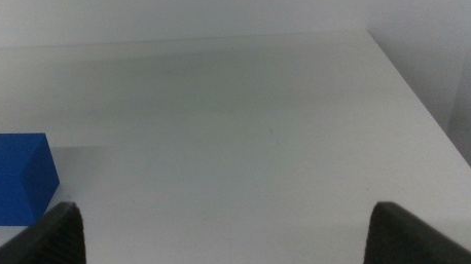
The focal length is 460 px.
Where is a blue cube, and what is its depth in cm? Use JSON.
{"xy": [6, 179], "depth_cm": 31.6}
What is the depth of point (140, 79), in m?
0.538
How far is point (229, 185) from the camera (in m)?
0.369
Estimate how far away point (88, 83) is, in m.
0.537
